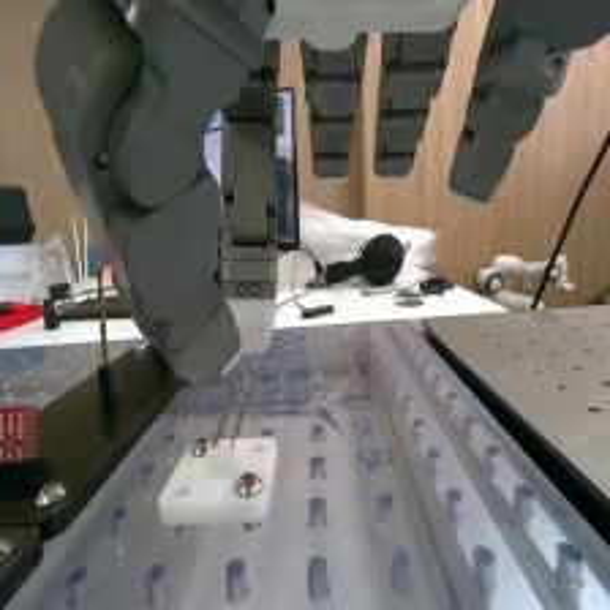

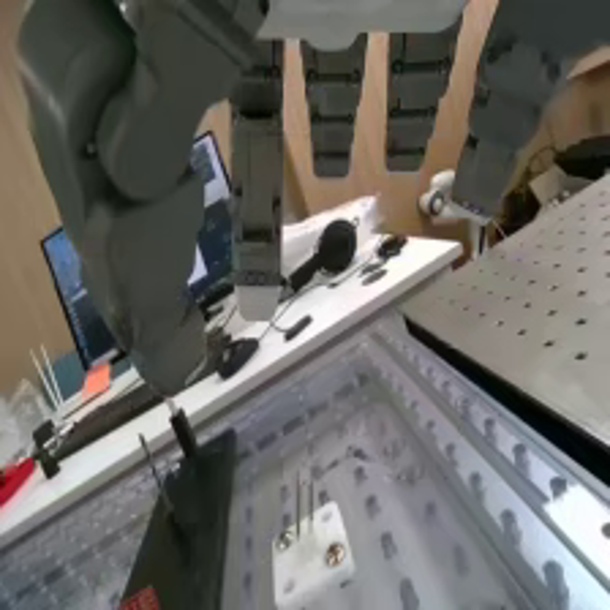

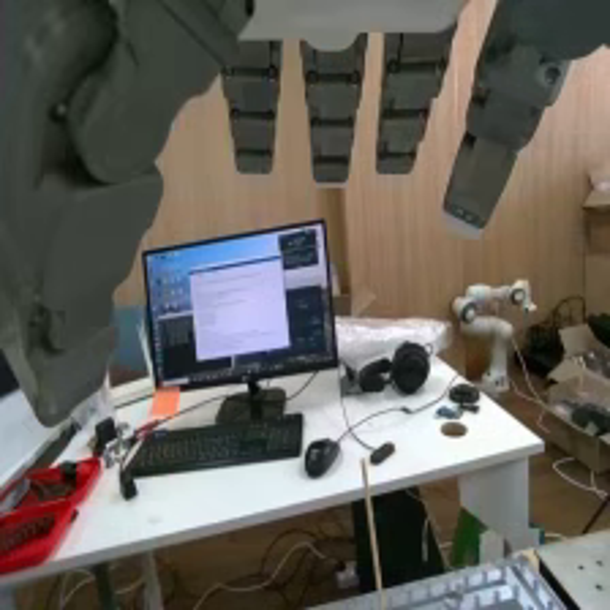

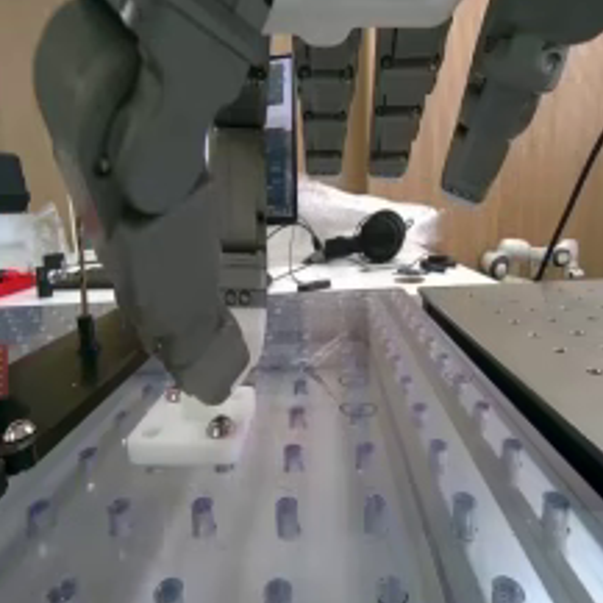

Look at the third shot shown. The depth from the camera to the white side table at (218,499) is 30.8 inches.
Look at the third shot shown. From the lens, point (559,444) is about 81.8 inches away.
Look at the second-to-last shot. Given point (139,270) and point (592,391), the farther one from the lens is point (139,270).
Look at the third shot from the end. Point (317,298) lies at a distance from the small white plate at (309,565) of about 28.5 inches.
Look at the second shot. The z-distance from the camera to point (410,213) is 105.0 inches.
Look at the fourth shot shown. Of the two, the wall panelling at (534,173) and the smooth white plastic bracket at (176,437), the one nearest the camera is the smooth white plastic bracket.
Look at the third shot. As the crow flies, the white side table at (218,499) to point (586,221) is 130.9 inches.
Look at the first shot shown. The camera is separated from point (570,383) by 8.5 inches.
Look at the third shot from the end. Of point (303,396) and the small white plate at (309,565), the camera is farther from point (303,396).
